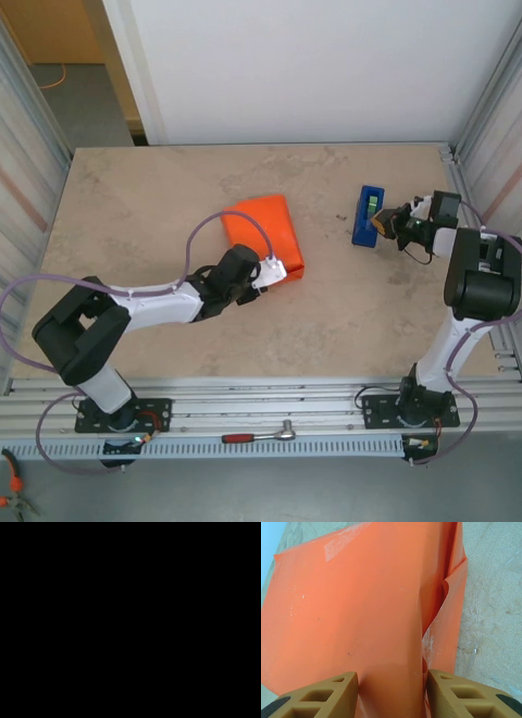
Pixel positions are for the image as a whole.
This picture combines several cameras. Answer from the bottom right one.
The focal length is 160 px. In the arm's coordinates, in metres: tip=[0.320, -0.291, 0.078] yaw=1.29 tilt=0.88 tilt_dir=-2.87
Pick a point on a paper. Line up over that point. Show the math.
Paper: pixel (351, 603)
Going straight down, the gripper lands at: (391, 676)
Gap right in the picture ≈ -0.022 m
Gap up in the picture ≈ 0.046 m
Picture right, in the arm's axes = (cos(yaw), sin(yaw)) = (cos(1.29), sin(1.29)) = (0.277, 0.961)
Picture up, in the arm's axes = (-sin(yaw), cos(yaw)) = (-0.961, 0.277)
Move = gap right × picture right + gap up × picture up = -0.022 × (0.277, 0.961) + 0.046 × (-0.961, 0.277) = (-0.050, -0.008) m
New position = tip + move = (0.320, -0.291) + (-0.050, -0.008) = (0.270, -0.299) m
Distance to move = √((-0.050)² + (-0.008)²) = 0.051 m
Lined up before moving (within 0.02 m)? 0.051 ≥ 0.02, so no
